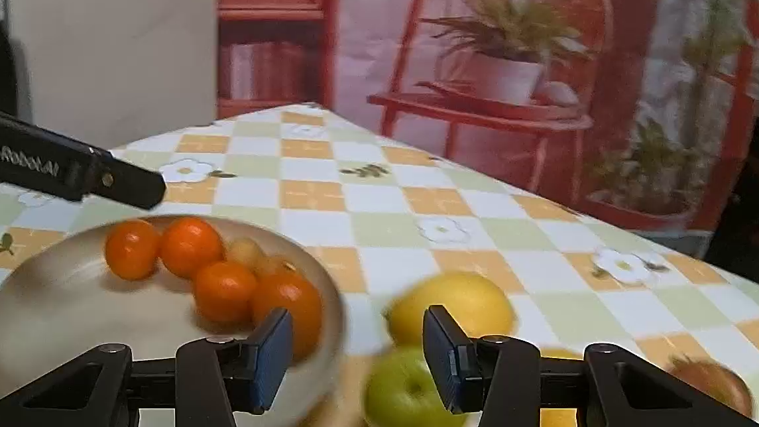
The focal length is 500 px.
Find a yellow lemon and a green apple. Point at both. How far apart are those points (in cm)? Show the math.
Yellow lemon: at (474, 301), depth ≈ 22.5 cm
Green apple: at (405, 412), depth ≈ 18.3 cm
Difference in the image plane ≈ 5.1 cm
Depth difference = 22.5 - 18.3 = 4.2 cm
Total distance = √(difference in the image plane² + depth difference²) = √(5.1² + 4.2²) = 6.6 cm
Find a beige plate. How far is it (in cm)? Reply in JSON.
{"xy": [62, 304], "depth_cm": 24.8}
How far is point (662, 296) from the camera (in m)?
0.326
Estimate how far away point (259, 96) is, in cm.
85.6
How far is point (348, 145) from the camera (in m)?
0.546
